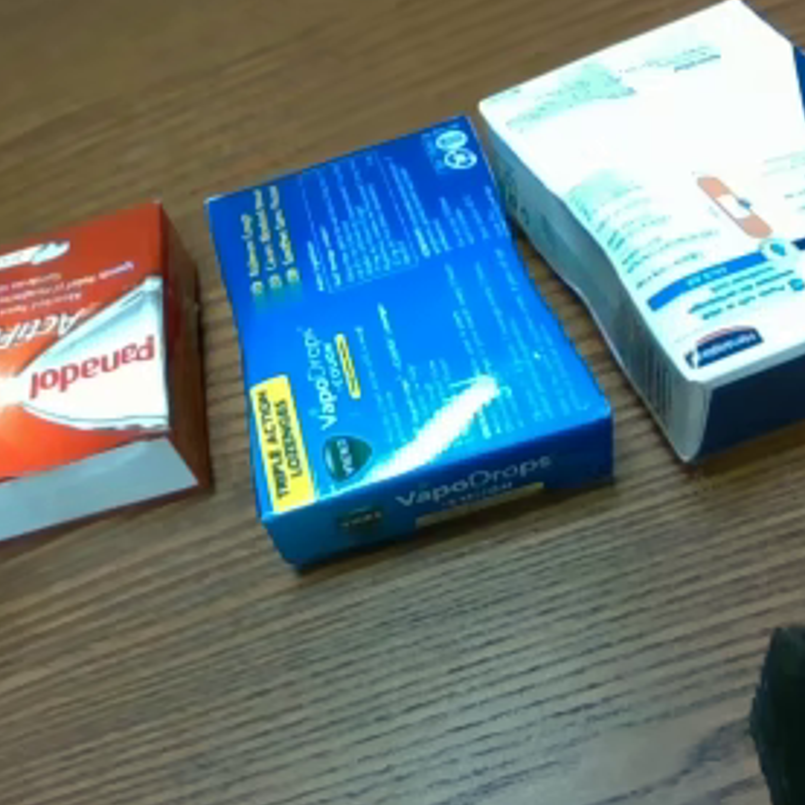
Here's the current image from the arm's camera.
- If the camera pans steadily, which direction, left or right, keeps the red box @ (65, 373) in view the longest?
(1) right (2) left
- 2
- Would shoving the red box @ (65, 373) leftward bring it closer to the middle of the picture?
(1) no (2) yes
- 1
